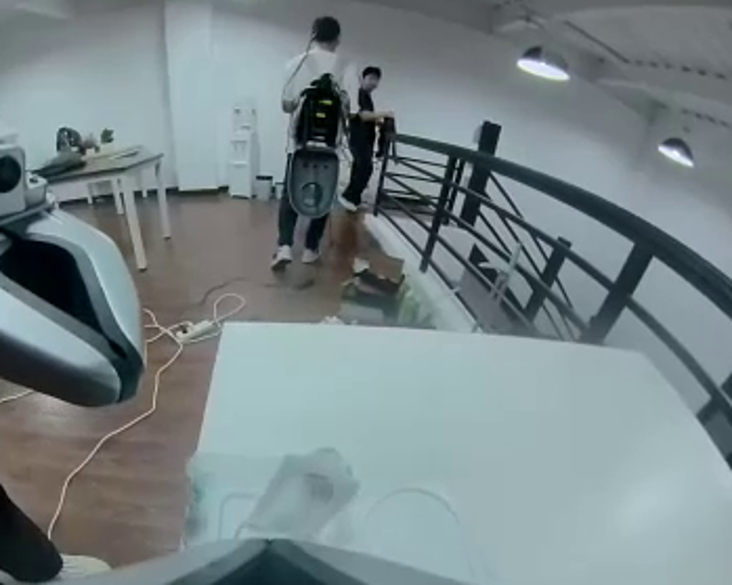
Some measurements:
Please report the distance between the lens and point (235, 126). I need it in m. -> From the lens, point (235, 126) is about 3.739 m away.
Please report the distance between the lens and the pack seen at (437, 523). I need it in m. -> From the lens, the pack seen at (437, 523) is about 0.213 m away.
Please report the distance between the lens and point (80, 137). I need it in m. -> From the lens, point (80, 137) is about 2.804 m away.
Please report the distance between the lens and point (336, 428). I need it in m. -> From the lens, point (336, 428) is about 0.273 m away.
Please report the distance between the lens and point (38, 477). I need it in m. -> From the lens, point (38, 477) is about 0.619 m away.
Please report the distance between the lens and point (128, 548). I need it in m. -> From the lens, point (128, 548) is about 0.574 m away.
